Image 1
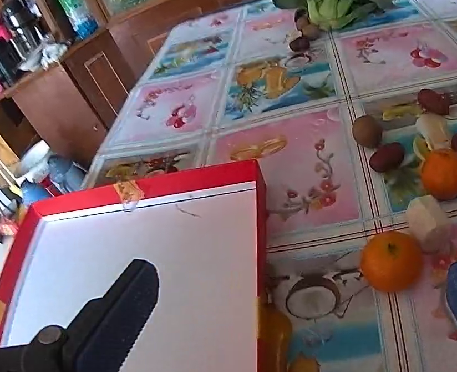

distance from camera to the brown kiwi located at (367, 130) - 233 mm
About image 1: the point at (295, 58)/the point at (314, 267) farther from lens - the point at (295, 58)
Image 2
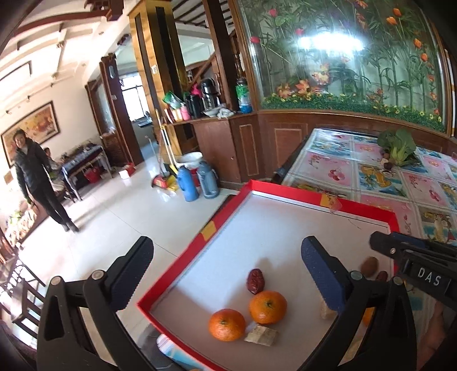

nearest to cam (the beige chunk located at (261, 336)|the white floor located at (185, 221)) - the beige chunk
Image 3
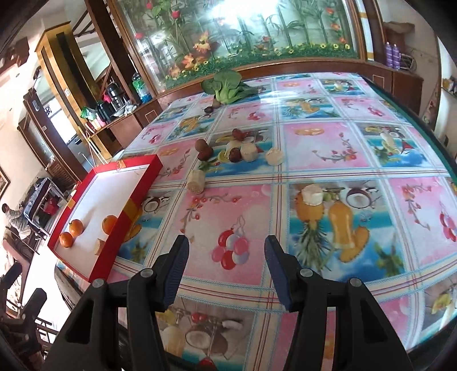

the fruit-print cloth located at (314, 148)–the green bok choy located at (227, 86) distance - 315 mm
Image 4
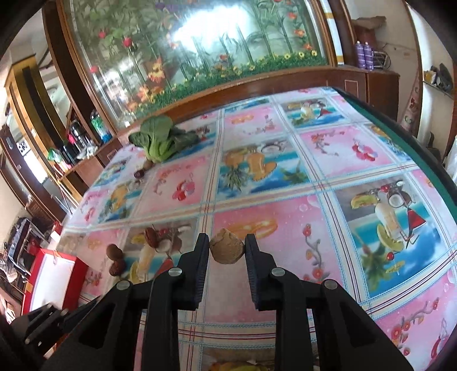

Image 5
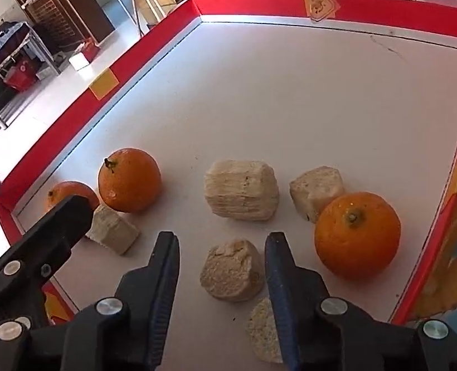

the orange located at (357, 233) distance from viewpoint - 105 mm
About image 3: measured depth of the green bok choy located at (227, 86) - 411 mm
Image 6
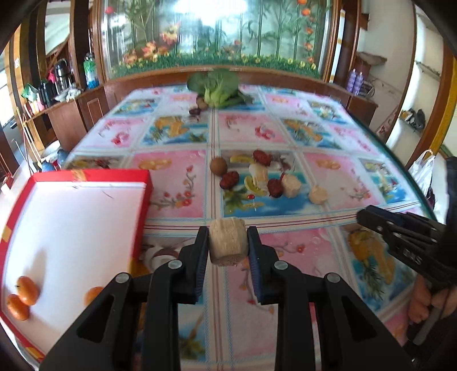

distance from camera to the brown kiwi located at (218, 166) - 215 mm
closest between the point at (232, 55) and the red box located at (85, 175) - the red box located at (85, 175)
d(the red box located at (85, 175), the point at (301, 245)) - 279 mm
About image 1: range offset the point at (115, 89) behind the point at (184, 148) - 1067 mm
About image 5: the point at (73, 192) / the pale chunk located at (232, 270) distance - 98 mm
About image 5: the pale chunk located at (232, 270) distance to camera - 127 mm
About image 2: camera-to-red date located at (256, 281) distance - 155 mm
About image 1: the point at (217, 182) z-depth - 265 mm
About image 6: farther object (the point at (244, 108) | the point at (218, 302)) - the point at (244, 108)
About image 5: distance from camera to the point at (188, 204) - 174 mm
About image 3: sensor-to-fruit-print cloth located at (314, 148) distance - 227 mm
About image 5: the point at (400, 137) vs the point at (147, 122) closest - the point at (400, 137)
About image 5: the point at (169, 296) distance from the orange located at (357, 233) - 61 mm
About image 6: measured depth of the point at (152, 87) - 513 mm
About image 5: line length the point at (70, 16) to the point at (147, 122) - 3580 mm
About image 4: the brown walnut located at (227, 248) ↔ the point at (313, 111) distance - 346 mm
